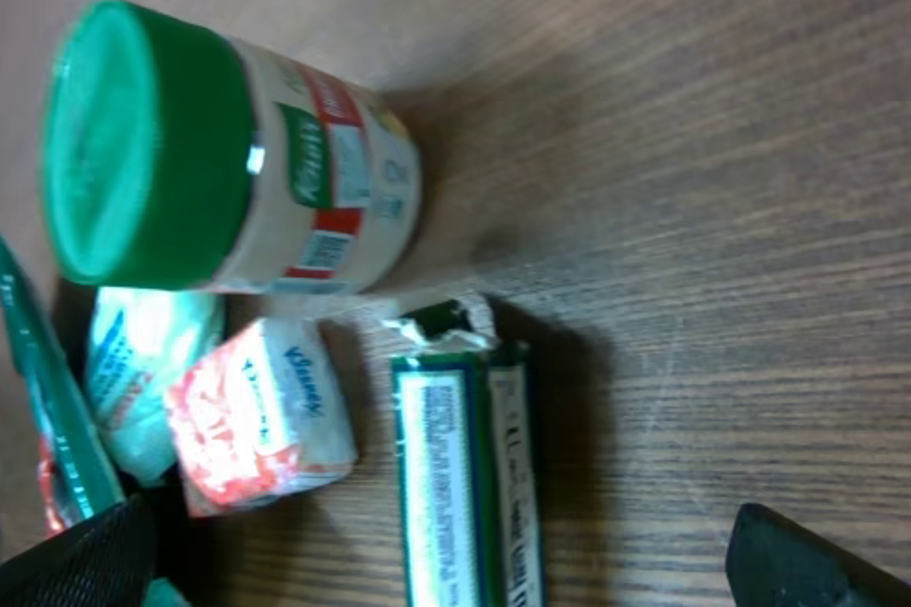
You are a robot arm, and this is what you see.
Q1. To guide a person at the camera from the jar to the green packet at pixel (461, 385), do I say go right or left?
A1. Right

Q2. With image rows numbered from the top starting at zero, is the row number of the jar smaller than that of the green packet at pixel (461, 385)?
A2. Yes

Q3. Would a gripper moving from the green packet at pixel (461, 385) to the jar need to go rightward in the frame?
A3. No

